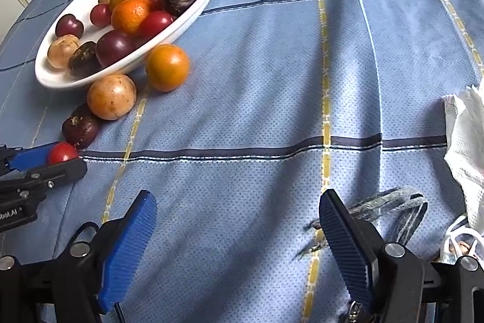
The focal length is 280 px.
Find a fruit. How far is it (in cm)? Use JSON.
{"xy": [168, 62], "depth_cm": 21.1}
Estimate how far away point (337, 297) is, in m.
0.12
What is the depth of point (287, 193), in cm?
16.1
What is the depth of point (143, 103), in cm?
23.7
